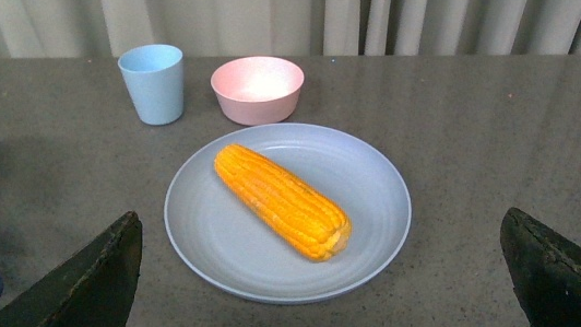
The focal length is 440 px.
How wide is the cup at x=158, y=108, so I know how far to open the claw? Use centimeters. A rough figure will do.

7 centimeters.

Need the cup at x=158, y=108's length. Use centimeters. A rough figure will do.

10 centimeters.

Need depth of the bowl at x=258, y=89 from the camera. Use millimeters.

606 millimeters.

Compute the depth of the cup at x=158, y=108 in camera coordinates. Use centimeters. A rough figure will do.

53 centimeters.

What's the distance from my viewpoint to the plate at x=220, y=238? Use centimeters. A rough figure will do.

38 centimeters.

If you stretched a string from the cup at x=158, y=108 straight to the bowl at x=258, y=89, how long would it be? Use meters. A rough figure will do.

0.14 meters.

